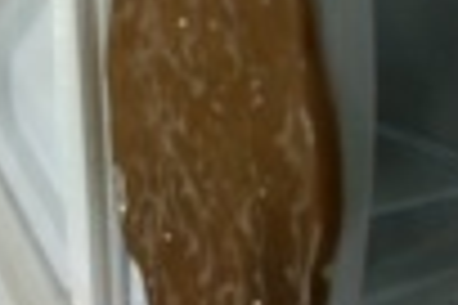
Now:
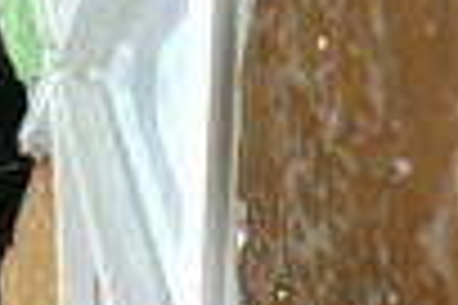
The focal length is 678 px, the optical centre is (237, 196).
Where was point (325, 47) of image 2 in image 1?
[186, 25]
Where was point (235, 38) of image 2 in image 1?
[97, 32]
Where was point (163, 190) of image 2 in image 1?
[35, 182]
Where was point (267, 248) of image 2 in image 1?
[149, 203]
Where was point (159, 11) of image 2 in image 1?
[12, 16]
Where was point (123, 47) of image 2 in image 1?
out of view
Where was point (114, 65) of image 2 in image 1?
out of view
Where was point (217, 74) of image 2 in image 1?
[84, 64]
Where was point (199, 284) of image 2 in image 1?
[87, 253]
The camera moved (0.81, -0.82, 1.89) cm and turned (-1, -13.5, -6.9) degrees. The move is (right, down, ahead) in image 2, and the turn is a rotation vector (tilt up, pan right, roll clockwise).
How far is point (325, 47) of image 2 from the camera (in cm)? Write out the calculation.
Match in image 1: (186, 25)
Lens distortion: small
Corrected for the turn = (186, 25) rotated by (1, 13.5, 6.9) degrees = (369, 15)
Shift in x = 369 - 325 = 44 px
Pixels from centre = 369 - 237 = 132 px
Depth = (focal length * move right - pixels from centre * move ahead) / shift = (678 * 0.81 - 132 * 1.89) / 44 = (549.18 - 249.48) / 44 = 299.7 / 44 = 6.8 cm
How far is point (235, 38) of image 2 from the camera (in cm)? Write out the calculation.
Match in image 1: (97, 32)
Lens distortion: small
Corrected for the turn = (97, 32) rotated by (1, 13.5, 6.9) degrees = (279, 16)
Shift in x = 279 - 235 = 44 px
Pixels from centre = 279 - 237 = 42 px
Depth = (focal length * move right - pixels from centre * move ahead) / shift = (678 * 0.81 - 42 * 1.89) / 44 = (549.18 - 79.38) / 44 = 469.8 / 44 = 10.7 cm
